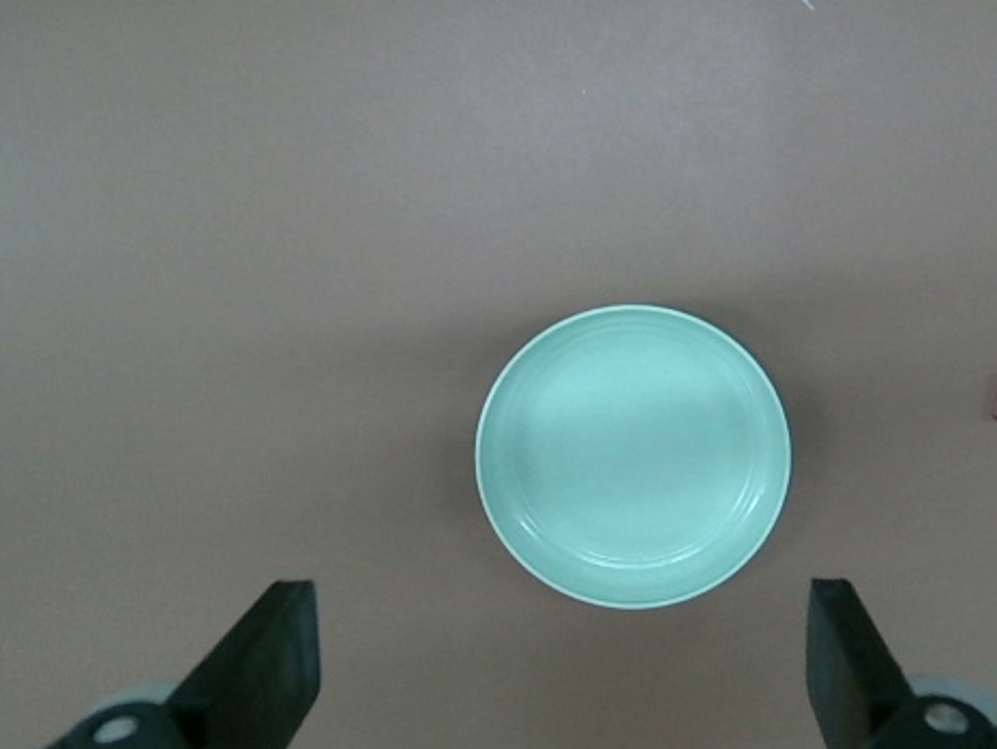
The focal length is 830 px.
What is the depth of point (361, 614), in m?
0.562
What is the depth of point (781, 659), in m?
0.563
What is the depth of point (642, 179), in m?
0.527
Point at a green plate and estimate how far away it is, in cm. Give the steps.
Location: (633, 434)
Opposite edges: (477, 456), (790, 456)
Apparent size = 790 − 477 = 313 px
Physical size ≈ 19.7 cm
Depth = focal length × physical size ÷ apparent size = 830 × 19.7 ÷ 313 = 52.2 cm
